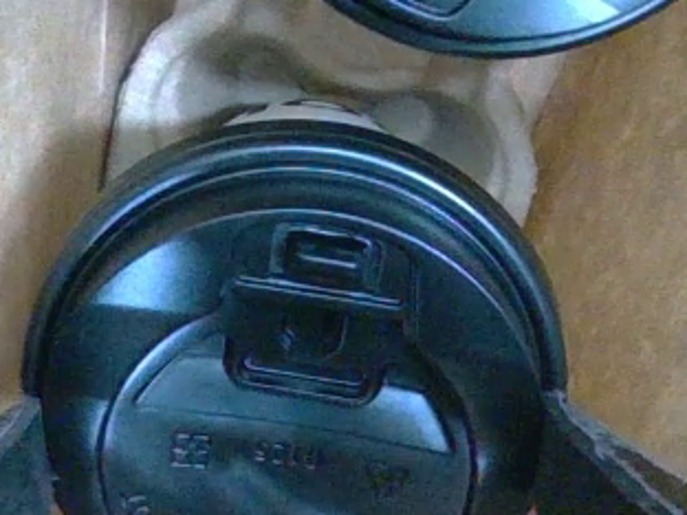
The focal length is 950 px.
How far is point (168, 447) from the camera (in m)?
0.143
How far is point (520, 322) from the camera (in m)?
0.139
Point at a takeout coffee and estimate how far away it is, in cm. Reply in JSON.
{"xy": [291, 412], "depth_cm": 14.2}
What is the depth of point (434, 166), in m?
0.140
